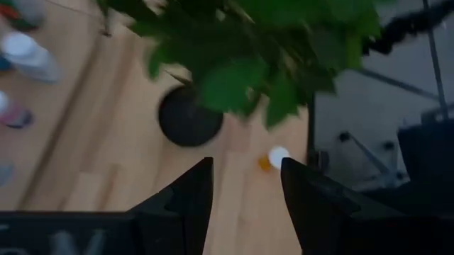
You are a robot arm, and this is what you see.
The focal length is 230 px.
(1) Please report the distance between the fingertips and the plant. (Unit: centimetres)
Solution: ~7.3 centimetres
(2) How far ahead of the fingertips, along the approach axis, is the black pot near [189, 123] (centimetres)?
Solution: ~30.5 centimetres
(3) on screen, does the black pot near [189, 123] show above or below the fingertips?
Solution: Above
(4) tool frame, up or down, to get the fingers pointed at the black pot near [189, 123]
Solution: Down
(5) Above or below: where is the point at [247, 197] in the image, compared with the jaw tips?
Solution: Below
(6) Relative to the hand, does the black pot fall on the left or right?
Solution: Left
